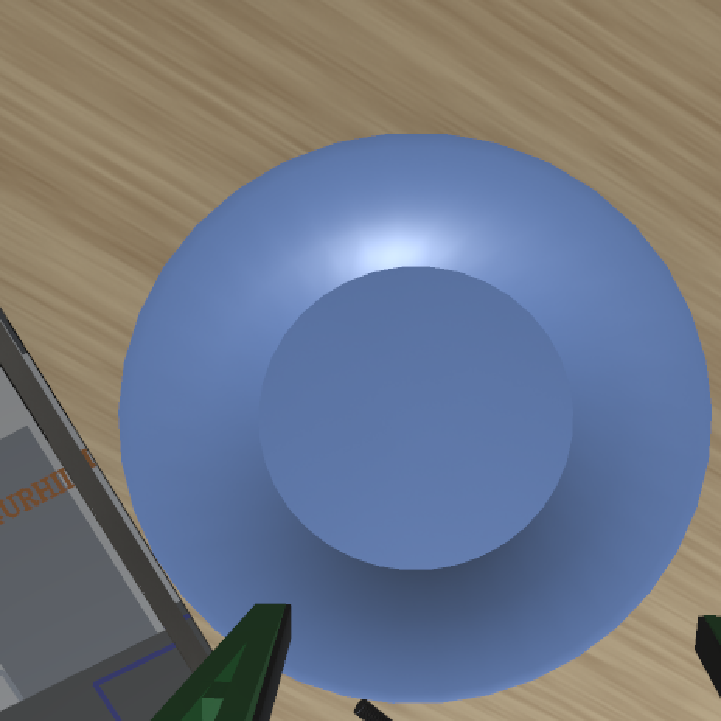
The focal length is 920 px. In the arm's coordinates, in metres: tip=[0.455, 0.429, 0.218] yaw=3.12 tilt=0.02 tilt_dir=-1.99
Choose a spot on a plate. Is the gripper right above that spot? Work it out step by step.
Plate: pixel (417, 415)
Going straight down, the gripper lands at: (449, 374)
Offset right in the image ≈ -0.008 m
Offset up in the image ≈ -0.011 m
Image right, in the arm's axes = (cos(yaw), sin(yaw)) = (cos(3.12), sin(3.12)) = (-1.000, 0.022)
Image up, in the arm's axes = (-sin(yaw), cos(yaw)) = (-0.022, -1.000)
Move = offset right · image right + offset up · image up = -0.008 · (-1.000, 0.022) + (-0.011) · (-0.022, -1.000) = (0.008, 0.011) m
Target = tip + move = (0.455, 0.429) + (0.008, 0.011) = (0.463, 0.440) m
Length of the move = √(0.008² + 0.011²) = 0.014 m
Lined up (within 0.02 m)? 0.014 < 0.02, so yes
